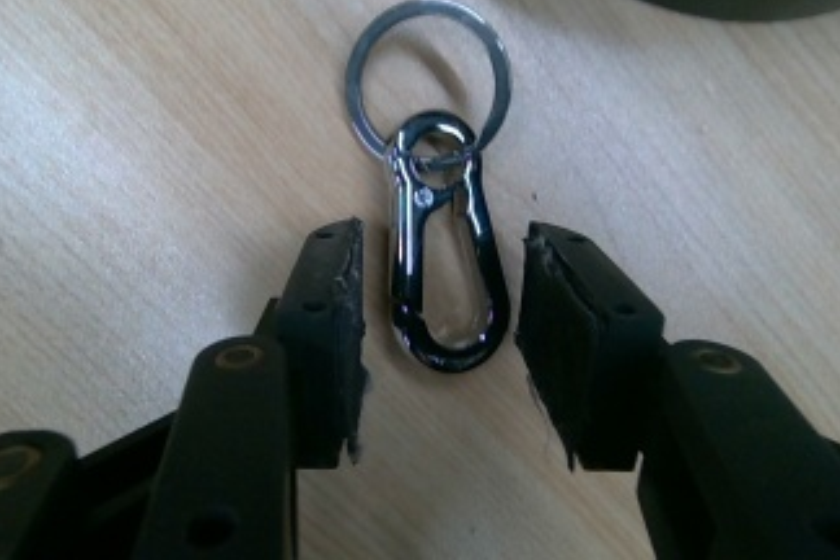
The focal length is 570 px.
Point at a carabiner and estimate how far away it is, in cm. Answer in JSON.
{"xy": [416, 198], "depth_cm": 9.2}
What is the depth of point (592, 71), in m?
0.112
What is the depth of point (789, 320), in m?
0.122
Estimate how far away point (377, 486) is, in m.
0.114
